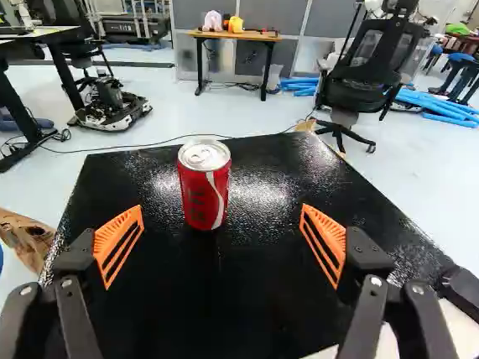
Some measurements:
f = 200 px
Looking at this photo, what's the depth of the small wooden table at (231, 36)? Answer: around 2.11 metres
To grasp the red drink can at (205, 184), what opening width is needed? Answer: around 0.05 metres
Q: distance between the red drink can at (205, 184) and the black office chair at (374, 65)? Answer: around 1.70 metres
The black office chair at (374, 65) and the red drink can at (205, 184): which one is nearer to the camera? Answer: the red drink can
